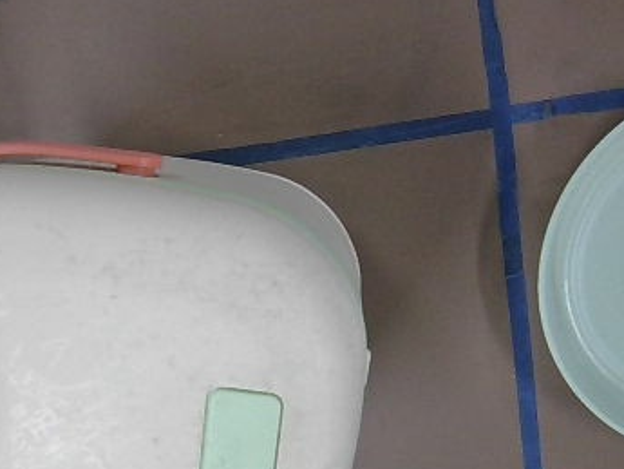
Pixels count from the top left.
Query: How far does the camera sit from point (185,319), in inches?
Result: That's 11.0 inches.
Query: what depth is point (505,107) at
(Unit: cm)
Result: 44.2 centimeters.
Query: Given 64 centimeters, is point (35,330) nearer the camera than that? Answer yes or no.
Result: Yes
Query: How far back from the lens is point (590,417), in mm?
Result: The camera is 466 millimeters from point (590,417).
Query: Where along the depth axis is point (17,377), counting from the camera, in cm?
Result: Approximately 28.6 centimeters.
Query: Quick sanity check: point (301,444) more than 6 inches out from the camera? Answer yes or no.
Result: Yes
